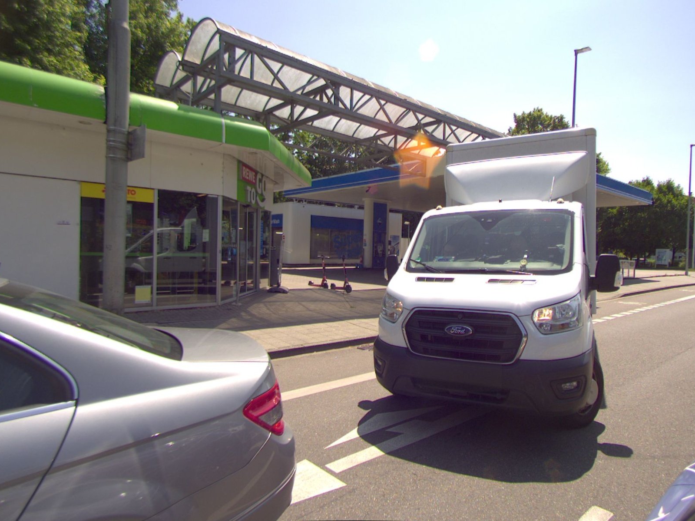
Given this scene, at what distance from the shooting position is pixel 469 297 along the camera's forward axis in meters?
3.64

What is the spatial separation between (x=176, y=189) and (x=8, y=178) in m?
2.74

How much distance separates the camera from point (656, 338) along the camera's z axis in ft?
26.8

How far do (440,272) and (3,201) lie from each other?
7.40 meters

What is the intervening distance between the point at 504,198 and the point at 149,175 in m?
6.81

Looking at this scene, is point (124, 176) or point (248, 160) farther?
point (248, 160)

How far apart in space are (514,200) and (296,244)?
26414 mm

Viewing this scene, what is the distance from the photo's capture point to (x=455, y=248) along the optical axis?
558cm

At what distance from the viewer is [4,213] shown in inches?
286

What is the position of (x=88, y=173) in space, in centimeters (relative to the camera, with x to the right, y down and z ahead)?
(-476, -155, 801)

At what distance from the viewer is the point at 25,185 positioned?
24.4ft

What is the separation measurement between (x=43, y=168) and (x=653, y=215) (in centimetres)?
6167

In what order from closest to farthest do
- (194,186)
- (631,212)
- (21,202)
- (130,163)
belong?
(21,202) → (130,163) → (194,186) → (631,212)

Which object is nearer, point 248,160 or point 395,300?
point 395,300

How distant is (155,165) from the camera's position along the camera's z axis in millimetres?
8763

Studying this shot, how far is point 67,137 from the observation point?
7.75 m

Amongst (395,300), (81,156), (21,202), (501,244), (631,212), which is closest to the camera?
(395,300)

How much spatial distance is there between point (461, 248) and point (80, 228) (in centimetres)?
684

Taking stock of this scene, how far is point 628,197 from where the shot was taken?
25.8 m

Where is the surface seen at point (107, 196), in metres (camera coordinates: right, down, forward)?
(-3.94, -1.01, 7.14)

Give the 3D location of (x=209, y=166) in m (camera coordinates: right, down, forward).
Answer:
(-3.02, -1.98, 9.45)

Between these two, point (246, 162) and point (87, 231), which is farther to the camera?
point (246, 162)

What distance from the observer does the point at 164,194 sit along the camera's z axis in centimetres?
894
